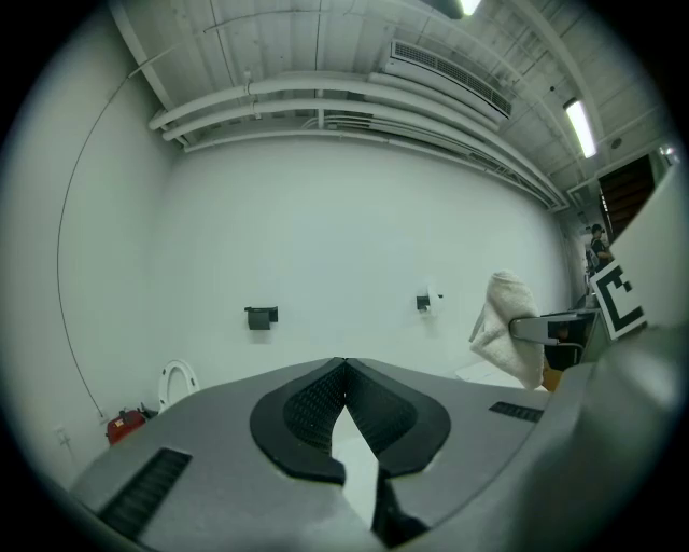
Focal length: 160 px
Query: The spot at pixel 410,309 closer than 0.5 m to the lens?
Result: no
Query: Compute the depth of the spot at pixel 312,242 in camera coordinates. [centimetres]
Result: 115.3
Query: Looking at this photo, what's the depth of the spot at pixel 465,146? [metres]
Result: 1.312
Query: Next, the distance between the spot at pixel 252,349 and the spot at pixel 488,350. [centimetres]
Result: 126.2
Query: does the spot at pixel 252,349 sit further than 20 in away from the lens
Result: yes
